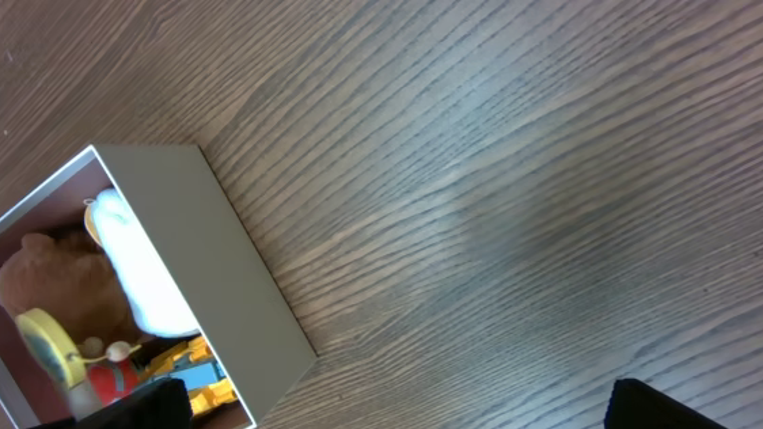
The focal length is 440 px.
Q1. How far is the brown plush seen at column 56, row 277 from the end of the gripper fingers? (in cm) Tell me briefly.
A1. The brown plush seen at column 56, row 277 sits 32.3 cm from the gripper's fingertips.

